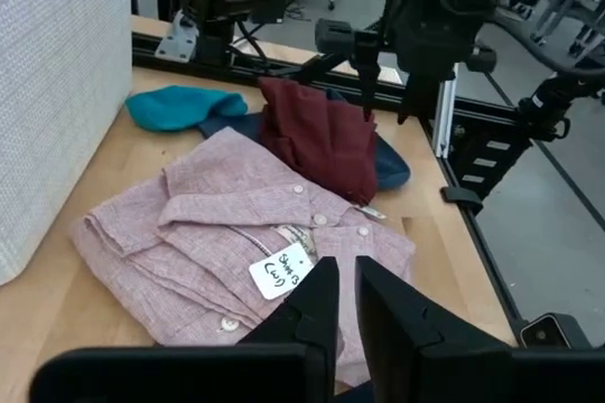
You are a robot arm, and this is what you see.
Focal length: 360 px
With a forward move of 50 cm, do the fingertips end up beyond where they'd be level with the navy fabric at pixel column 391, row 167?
Yes.
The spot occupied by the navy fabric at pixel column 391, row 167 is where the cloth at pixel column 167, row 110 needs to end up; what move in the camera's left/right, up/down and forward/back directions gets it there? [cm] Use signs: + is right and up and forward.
(29, -7, 3)
